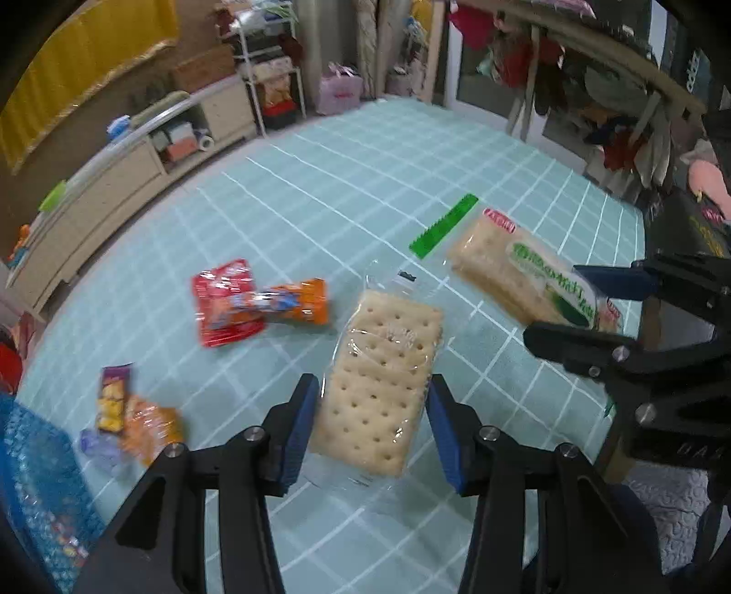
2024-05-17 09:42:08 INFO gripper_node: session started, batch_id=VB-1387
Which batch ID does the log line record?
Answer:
The log line records the batch ID VB-1387.
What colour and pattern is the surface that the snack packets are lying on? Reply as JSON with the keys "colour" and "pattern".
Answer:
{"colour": "pale teal", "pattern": "checked"}
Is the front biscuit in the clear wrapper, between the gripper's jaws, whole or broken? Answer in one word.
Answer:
Whole
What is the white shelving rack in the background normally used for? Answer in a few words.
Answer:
Storing household items
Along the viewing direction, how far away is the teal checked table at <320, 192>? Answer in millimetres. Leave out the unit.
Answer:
315
